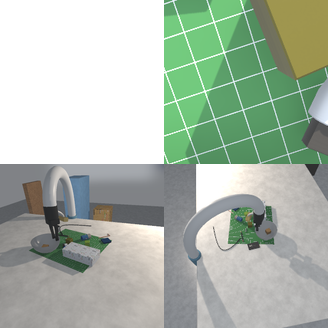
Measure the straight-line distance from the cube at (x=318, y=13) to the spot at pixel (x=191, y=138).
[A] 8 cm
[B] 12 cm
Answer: [A]
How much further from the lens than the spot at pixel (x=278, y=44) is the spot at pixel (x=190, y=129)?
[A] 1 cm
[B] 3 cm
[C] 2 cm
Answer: [B]
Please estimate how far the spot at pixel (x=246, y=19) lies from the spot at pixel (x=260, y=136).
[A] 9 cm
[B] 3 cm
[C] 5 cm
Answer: [C]
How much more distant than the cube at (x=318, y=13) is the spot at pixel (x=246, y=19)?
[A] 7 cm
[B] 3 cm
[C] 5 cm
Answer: [B]
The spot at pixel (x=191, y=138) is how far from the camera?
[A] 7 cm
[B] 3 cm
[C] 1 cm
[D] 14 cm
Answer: [D]
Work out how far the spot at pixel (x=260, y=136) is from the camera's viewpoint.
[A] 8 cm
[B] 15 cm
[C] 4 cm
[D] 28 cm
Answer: [B]
